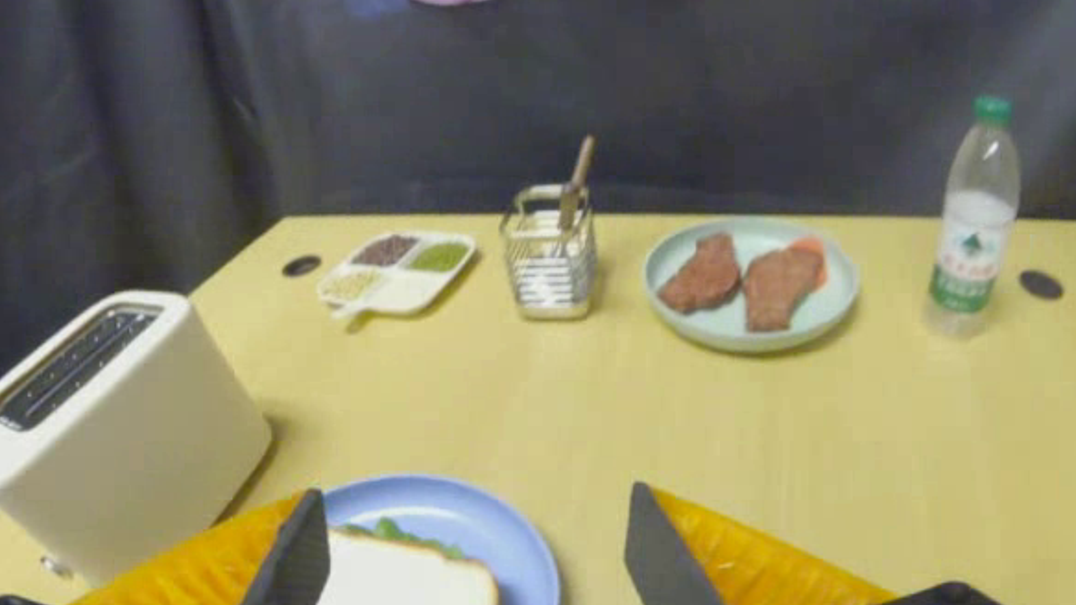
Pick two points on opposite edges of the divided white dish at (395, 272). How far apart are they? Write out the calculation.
Real size ≈ 17.0 cm
Edge pixels: (317, 282), (466, 266)
Size in pixels = √((466 - 317)² + (282 - 266)²) = 150 px
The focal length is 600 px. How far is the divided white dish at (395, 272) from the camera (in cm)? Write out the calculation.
Depth = focal length × real size / size in pixels = 600 × 17.0 / 150 = 68.0 cm
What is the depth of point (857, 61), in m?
0.562
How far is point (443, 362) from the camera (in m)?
0.526
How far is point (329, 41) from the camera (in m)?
0.832
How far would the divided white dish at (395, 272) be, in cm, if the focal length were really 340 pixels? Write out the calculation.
Depth = focal length × real size / size in pixels = 340 × 17.0 / 150 = 38.5 cm
